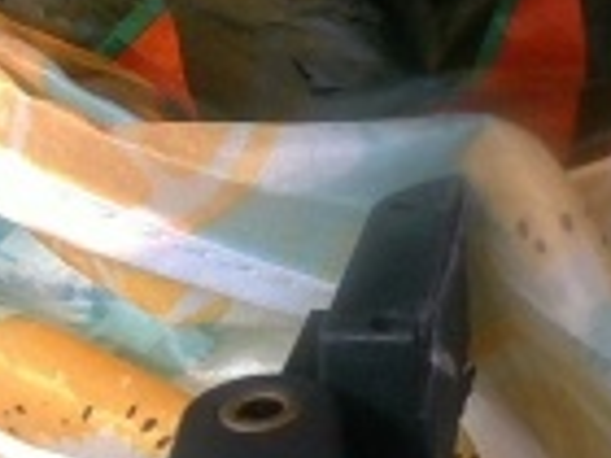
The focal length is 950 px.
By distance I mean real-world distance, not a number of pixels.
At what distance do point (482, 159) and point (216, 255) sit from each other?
0.033m

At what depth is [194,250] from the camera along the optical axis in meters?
0.115

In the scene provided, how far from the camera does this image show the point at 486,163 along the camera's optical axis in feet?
0.333

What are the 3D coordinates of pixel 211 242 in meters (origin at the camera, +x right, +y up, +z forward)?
(-0.010, -0.001, 0.114)

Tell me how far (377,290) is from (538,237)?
1.03 inches

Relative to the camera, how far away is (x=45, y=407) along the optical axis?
0.144 m

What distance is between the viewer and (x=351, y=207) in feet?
0.350

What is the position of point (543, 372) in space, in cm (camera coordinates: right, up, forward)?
(2.5, -1.5, 9.9)

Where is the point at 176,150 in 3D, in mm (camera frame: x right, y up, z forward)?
(-13, 9, 110)

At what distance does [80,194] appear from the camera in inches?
4.57

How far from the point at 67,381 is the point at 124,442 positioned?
0.51 inches

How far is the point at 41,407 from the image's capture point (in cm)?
14.4

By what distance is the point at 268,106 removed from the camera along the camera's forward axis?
0.368 ft

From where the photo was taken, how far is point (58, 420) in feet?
0.468

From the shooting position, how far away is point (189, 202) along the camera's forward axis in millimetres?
112
